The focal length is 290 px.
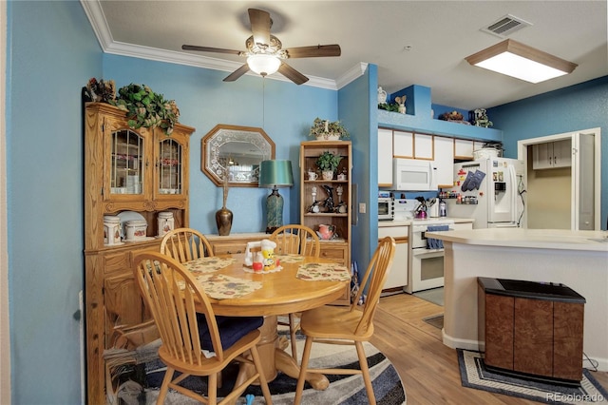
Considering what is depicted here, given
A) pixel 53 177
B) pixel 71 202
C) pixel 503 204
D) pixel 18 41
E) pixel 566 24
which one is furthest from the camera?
pixel 503 204

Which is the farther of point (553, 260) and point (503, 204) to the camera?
point (503, 204)

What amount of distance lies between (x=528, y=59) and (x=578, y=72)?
3.81 ft

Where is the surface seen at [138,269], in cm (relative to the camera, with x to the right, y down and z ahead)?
(-74, 30, 132)

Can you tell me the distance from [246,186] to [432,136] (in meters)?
2.73

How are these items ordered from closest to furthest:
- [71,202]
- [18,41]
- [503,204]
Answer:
[18,41] → [71,202] → [503,204]

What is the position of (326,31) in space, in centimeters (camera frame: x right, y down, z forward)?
(20, -150, 260)

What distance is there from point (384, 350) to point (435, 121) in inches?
121

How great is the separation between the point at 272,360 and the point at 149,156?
6.03ft

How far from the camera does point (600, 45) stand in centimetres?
283

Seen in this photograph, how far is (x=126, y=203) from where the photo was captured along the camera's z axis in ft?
7.42

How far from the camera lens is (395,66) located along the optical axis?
10.7 ft

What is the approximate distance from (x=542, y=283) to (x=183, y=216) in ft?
9.72

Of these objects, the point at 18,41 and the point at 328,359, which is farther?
the point at 328,359

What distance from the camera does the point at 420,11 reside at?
232 centimetres

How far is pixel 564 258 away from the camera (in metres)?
2.11

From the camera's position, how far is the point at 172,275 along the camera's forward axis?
120 centimetres

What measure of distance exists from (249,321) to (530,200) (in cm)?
570

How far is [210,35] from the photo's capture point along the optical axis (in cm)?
266

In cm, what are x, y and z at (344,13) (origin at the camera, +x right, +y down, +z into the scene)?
(32, -150, 234)

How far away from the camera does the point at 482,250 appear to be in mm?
2250

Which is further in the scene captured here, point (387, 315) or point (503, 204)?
point (503, 204)

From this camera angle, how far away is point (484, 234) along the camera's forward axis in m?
2.41
